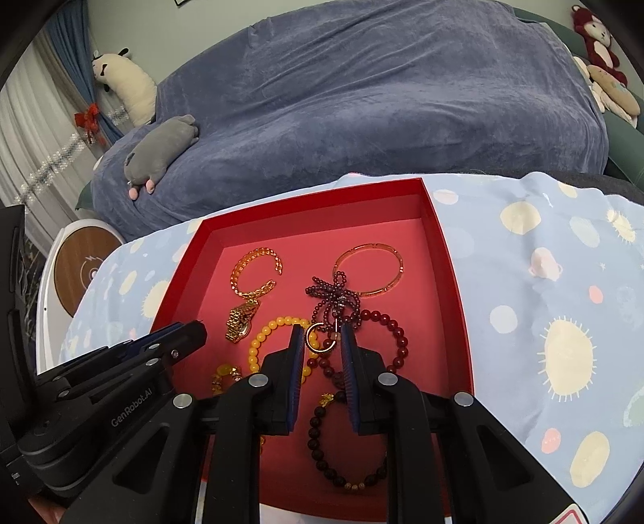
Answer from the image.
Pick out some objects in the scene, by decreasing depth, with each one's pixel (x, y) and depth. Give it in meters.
gray plush toy: [149, 160], 0.794 m
gold bangle: [250, 256], 0.266 m
red tray: [308, 232], 0.263 m
yellow bead bracelet: [255, 344], 0.195 m
gold bangle: [223, 370], 0.188 m
dark red bead bracelet: [398, 332], 0.167 m
black bead bracelet: [331, 474], 0.117 m

